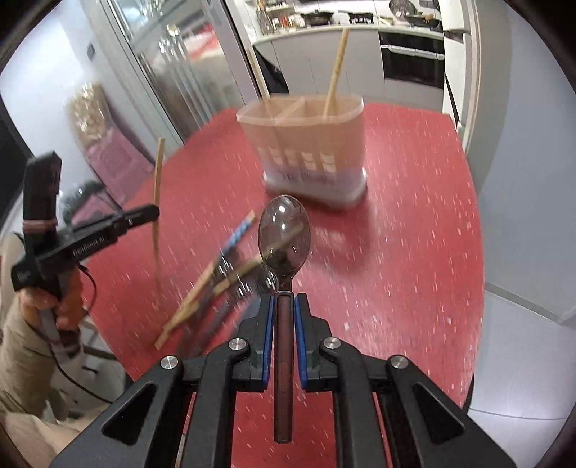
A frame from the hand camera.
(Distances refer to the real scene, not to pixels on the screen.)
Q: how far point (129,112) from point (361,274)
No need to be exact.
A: About 149 cm
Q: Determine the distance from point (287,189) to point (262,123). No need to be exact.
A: About 11 cm
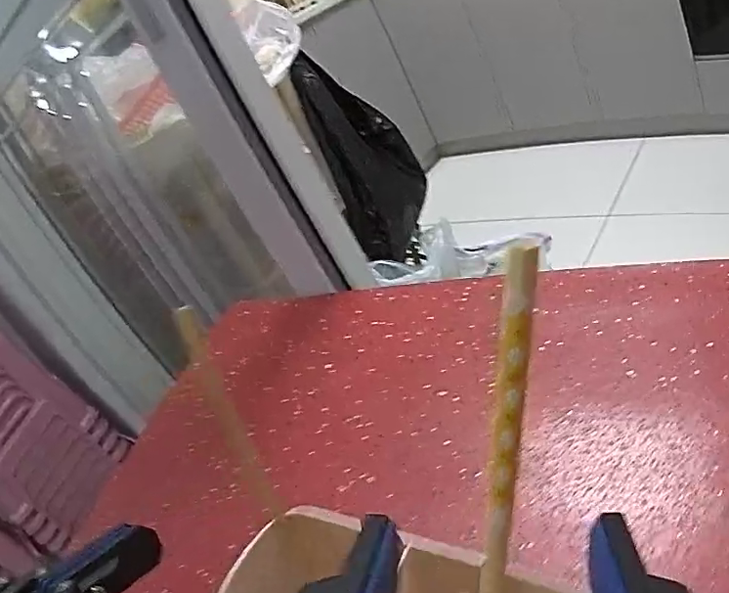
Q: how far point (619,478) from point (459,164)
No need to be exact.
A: About 201 cm
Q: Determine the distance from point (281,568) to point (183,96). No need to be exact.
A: About 50 cm
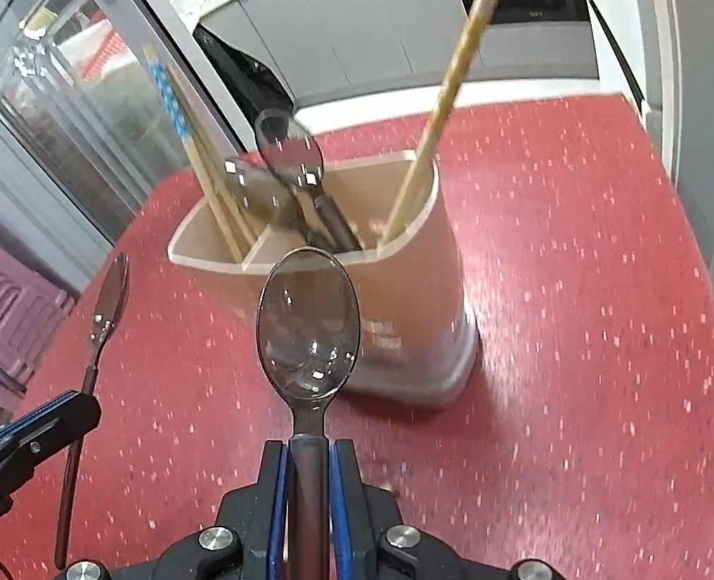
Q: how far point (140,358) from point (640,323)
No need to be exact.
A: About 45 cm
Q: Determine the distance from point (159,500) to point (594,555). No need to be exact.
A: About 30 cm
